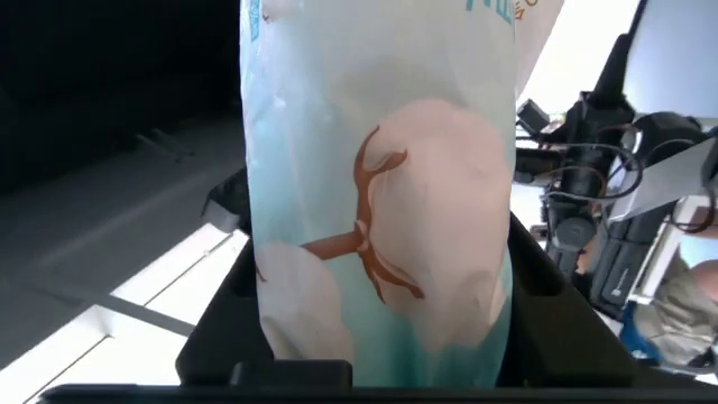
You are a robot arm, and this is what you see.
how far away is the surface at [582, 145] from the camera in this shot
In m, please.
0.443 m or so.
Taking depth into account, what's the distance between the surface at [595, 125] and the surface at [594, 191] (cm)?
They're about 9.0 cm apart.
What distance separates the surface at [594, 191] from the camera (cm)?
Estimated at 46.9 cm.
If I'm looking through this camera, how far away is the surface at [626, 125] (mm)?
Its depth is about 418 mm.
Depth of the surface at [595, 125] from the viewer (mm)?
I'd estimate 428 mm.
